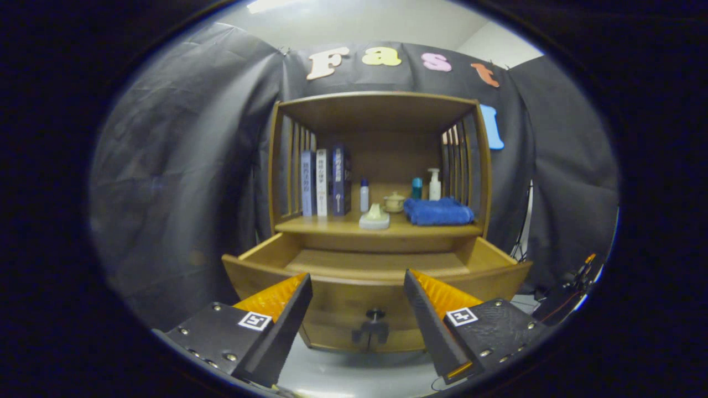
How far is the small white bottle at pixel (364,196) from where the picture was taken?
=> 64.7 centimetres.
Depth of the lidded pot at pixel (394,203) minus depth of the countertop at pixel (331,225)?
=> by 15.3 centimetres
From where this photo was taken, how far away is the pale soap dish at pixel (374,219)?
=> Roughly 42.6 centimetres.
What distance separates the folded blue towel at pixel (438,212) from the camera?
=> The camera is 43.0 centimetres from the folded blue towel at pixel (438,212).
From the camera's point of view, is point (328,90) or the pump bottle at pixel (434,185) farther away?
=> Looks like point (328,90).
